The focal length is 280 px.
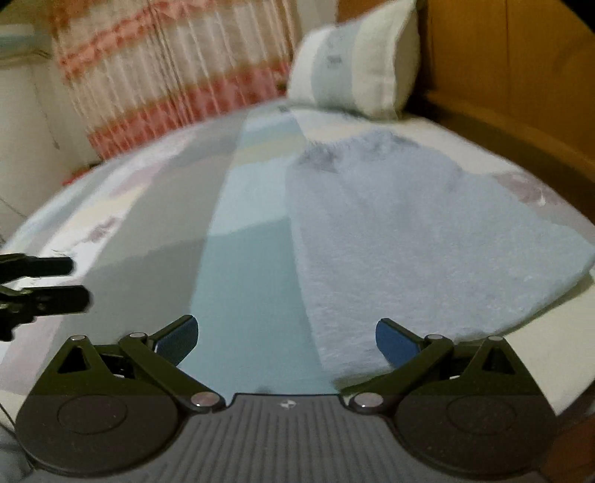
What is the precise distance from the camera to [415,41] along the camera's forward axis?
468mm

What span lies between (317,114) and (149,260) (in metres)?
0.646

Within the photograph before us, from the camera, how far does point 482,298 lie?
6.09 inches

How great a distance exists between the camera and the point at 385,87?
0.528m

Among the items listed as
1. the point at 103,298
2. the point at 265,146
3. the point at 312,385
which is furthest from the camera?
the point at 265,146

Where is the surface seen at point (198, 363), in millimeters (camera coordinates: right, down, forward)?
(-72, 84, 198)

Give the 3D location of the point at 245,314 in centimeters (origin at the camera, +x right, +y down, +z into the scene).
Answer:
(-3.8, 4.9, 22.8)

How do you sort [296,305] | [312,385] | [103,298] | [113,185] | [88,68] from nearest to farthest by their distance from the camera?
1. [312,385]
2. [296,305]
3. [103,298]
4. [113,185]
5. [88,68]

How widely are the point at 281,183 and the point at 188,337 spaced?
33.3 cm

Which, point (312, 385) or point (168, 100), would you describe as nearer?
point (312, 385)

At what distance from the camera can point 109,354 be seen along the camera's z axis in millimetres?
73

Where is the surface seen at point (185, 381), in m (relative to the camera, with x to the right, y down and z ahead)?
(-0.027, 0.033, 0.063)

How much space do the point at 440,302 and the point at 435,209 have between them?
10.6 centimetres

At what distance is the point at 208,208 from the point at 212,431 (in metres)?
0.391

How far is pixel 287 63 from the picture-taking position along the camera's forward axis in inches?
77.86

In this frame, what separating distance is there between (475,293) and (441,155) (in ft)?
0.704

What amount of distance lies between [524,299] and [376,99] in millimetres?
576

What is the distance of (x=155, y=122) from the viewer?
7.087ft

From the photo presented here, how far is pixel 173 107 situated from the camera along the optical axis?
2.111 meters

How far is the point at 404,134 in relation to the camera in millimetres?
480

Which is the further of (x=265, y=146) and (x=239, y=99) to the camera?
(x=239, y=99)

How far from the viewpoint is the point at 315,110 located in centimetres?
81.2

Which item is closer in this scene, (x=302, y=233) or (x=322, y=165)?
(x=302, y=233)
